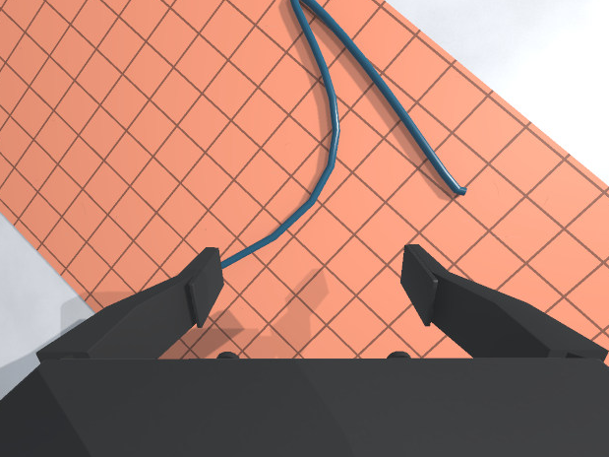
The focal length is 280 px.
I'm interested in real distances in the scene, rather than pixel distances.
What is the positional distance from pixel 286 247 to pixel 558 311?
0.546 feet

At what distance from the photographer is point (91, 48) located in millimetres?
201

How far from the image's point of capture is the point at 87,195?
0.679 ft

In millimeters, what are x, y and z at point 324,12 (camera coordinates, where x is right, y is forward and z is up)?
(12, 172, 132)

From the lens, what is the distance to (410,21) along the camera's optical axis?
17.1cm

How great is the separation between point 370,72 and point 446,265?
0.415ft

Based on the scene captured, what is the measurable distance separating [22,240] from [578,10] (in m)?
0.403

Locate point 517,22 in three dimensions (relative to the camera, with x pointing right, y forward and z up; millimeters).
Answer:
(122, 163, 119)

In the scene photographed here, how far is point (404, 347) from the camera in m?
0.179

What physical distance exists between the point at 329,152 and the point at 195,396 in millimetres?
157

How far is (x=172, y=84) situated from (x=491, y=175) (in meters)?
0.215

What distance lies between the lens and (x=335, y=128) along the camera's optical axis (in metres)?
0.174

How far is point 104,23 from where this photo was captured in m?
0.199

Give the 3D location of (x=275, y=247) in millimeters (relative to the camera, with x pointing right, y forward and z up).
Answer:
(-19, 188, -13)

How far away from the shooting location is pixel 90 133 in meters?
0.204

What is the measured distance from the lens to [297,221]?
0.608 feet

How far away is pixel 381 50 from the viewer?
17.3 centimetres

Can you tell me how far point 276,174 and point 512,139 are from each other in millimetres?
142
